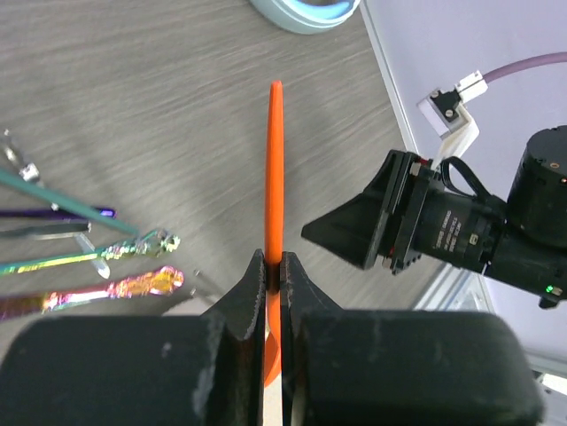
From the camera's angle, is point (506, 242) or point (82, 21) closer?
point (506, 242)

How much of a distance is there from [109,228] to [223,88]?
18.1 cm

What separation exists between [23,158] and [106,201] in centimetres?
6.5

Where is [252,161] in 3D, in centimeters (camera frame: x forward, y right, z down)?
(38.3, -3.5, -5.8)

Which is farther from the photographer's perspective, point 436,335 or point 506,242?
point 506,242

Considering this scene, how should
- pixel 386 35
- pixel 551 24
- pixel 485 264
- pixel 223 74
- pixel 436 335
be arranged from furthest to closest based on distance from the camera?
pixel 386 35, pixel 551 24, pixel 223 74, pixel 485 264, pixel 436 335

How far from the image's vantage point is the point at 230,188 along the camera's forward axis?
0.365 metres

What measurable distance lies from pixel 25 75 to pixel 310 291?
290 mm

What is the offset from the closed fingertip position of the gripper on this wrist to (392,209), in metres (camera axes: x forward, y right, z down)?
(0.123, 0.088, -0.023)

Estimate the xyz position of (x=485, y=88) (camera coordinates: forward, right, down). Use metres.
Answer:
(0.257, 0.150, -0.094)

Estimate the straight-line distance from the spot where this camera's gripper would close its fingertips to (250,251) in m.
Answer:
0.231

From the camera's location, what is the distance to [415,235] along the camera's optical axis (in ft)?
0.919

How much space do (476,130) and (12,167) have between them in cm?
36.0

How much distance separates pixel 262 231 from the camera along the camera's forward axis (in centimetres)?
38.8

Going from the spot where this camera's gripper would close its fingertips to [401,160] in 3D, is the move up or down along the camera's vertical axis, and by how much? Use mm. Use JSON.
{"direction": "up", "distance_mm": 60}

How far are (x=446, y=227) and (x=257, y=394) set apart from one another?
24.3 cm

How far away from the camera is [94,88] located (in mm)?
289

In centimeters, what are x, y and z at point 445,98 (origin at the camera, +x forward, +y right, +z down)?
(26.7, 12.4, -9.0)

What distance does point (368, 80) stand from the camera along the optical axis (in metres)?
0.511

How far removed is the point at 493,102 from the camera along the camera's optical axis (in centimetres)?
52.3

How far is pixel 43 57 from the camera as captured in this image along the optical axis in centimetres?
26.8

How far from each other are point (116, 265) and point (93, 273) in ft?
0.061

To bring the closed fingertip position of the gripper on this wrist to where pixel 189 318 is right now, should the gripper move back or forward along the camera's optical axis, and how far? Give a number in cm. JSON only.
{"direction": "back", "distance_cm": 11.5}

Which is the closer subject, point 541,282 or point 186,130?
point 541,282

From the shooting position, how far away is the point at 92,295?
281 millimetres

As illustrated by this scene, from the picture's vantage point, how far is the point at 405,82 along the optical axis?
0.579 m

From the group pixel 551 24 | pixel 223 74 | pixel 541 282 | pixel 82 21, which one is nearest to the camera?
pixel 541 282
